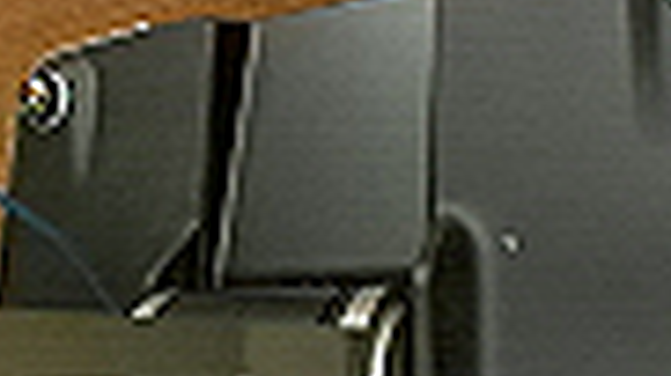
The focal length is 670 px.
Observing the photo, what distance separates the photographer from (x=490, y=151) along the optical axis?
43.3 centimetres

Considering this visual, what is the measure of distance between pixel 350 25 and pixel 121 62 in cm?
20.4

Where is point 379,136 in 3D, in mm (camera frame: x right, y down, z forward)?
(34, -38, 509)

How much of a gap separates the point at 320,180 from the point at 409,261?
10.2cm

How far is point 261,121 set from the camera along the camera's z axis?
563 millimetres

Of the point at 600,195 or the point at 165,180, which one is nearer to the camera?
the point at 600,195

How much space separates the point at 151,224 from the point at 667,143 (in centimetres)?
37.8

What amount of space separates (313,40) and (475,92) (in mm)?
173

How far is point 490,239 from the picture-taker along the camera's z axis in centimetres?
41.5

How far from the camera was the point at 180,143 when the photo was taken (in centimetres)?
54.6

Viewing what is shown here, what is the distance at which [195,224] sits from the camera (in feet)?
1.706

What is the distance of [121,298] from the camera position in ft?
1.744

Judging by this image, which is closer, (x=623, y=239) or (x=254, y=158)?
(x=623, y=239)

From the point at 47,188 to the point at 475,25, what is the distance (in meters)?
0.391

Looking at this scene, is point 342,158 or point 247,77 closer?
point 342,158

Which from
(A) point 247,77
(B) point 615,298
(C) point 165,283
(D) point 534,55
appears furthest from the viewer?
(A) point 247,77

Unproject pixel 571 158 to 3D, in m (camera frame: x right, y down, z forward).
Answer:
(0.147, -0.018, 0.414)

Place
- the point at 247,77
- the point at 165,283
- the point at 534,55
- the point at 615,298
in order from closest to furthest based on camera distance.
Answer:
the point at 615,298, the point at 534,55, the point at 165,283, the point at 247,77

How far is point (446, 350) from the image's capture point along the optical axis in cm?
40.3

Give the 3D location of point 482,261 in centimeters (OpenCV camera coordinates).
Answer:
(9.3, 4.6, 41.3)

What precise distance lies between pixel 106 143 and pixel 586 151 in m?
0.390

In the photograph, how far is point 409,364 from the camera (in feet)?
1.229

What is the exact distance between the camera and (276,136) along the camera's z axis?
55.1 cm
